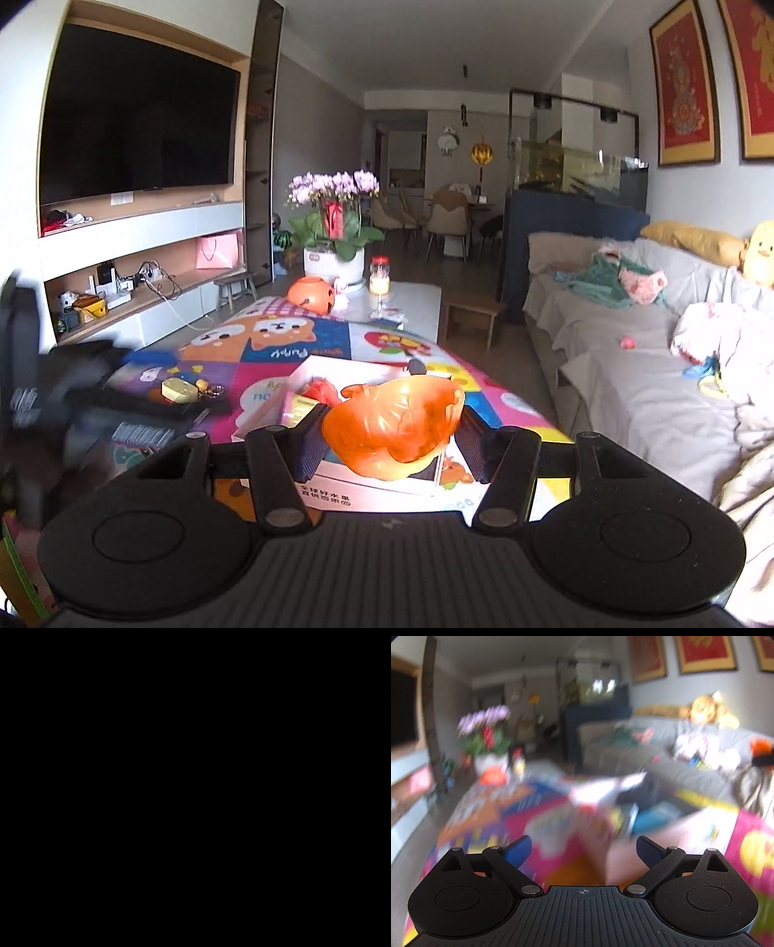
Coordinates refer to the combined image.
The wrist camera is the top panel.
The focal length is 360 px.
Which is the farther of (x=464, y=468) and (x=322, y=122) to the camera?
(x=322, y=122)

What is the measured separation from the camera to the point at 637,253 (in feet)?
5.480

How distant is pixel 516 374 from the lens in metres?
1.632

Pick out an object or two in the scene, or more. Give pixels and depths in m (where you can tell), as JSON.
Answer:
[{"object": "jar", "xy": [380, 281], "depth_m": 1.429}, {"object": "orange toy half-shell", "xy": [391, 424], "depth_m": 0.118}, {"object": "yellow keyring toy", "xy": [179, 390]}, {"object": "white box", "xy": [338, 491], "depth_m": 0.295}, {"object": "grey sofa", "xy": [629, 367], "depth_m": 0.808}, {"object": "orange ball", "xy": [312, 295], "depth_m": 1.046}]

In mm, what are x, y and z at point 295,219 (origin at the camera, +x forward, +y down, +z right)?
(1379, -432, -387)

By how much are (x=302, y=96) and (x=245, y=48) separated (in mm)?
1374

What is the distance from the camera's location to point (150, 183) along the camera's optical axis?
167.0 cm

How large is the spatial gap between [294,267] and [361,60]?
285.1 centimetres

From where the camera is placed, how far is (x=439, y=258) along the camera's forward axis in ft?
13.743

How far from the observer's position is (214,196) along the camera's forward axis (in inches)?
89.87

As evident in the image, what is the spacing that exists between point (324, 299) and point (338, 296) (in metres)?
0.186

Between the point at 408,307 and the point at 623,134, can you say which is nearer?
the point at 408,307

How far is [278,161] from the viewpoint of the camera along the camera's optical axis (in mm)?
3138

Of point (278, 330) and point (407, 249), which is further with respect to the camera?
point (407, 249)

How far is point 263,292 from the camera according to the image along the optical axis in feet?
9.033

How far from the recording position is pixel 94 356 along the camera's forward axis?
0.769 ft

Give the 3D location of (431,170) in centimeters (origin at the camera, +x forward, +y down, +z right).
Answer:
(529.0, -245.9, 62.2)

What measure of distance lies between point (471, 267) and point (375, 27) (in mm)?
2820
